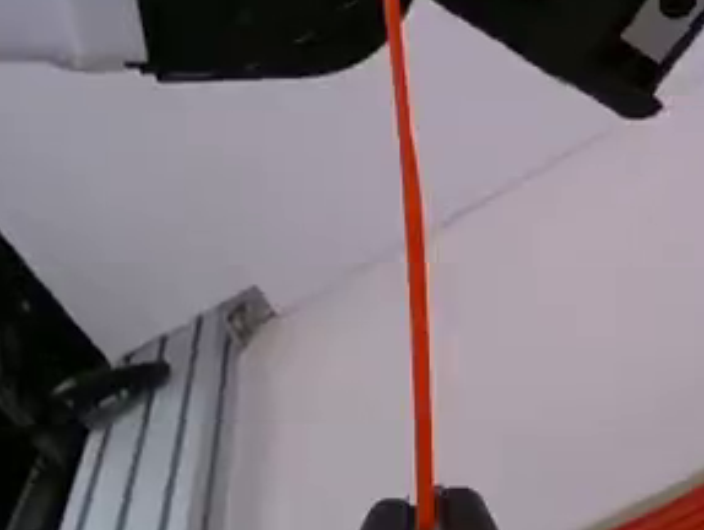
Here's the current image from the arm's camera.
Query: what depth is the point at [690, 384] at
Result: 550 mm
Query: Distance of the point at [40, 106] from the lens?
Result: 800 mm
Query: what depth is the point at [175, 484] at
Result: 694 mm
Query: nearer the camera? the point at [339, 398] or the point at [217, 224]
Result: the point at [339, 398]
